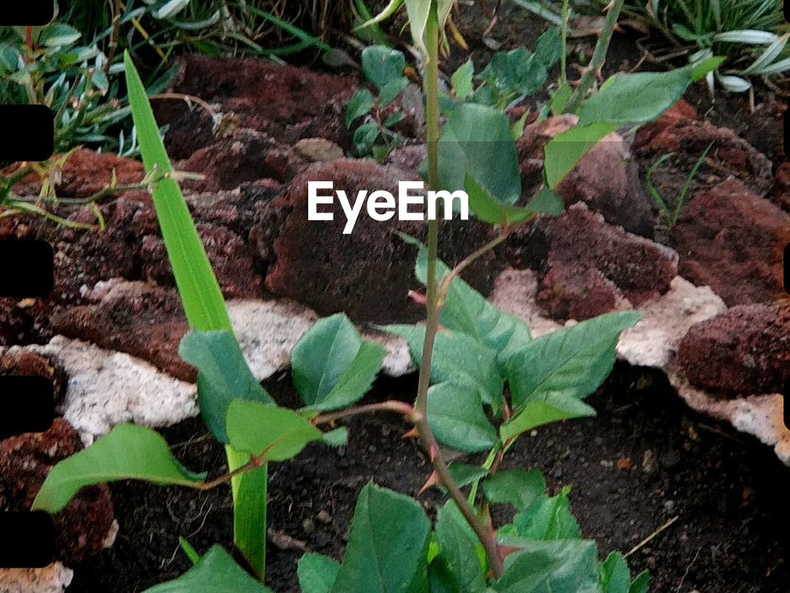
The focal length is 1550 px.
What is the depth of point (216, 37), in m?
0.905
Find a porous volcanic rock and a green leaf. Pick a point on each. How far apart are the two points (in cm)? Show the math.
Porous volcanic rock: pixel (355, 255), depth ~ 83.7 cm
Green leaf: pixel (175, 218), depth ~ 78.3 cm
Difference across the image ~ 9.1 cm
Depth difference = 83.7 - 78.3 = 5.4 cm
Total distance = sqrt(difference across the image**2 + depth difference**2) = sqrt(9.1**2 + 5.4**2) = 10.6 cm
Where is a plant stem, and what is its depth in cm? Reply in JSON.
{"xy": [435, 217], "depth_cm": 63.5}
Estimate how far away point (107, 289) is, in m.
0.857
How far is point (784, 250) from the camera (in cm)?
85.4
